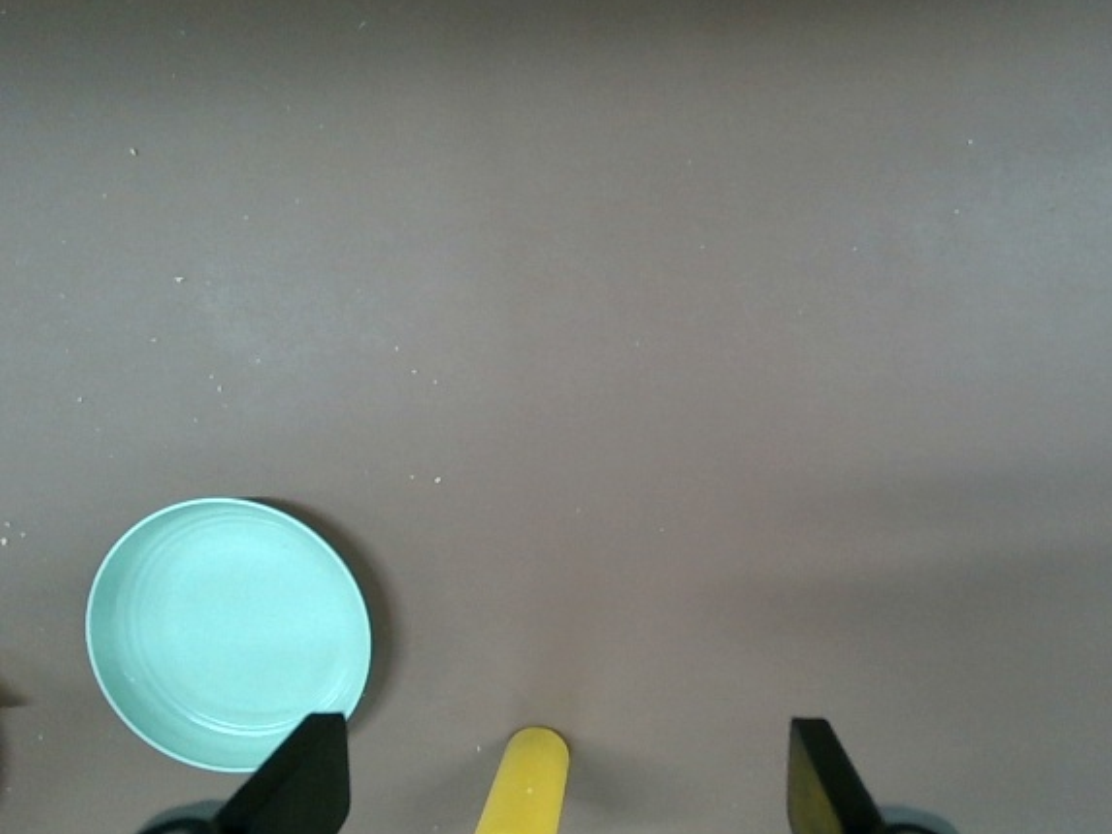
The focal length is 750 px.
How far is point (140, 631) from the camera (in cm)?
53.5
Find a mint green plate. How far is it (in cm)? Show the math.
Position in the image: (226, 617)
Opposite edges: (108, 696), (342, 562)
Apparent span = √((342 − 108)² + (696 − 562)²) = 270 px
Actual span ≈ 19.5 cm
Depth = focal length × actual span ÷ apparent span = 750 × 19.5 ÷ 270 = 54.2 cm
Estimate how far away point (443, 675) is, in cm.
54.7
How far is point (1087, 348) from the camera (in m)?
0.515
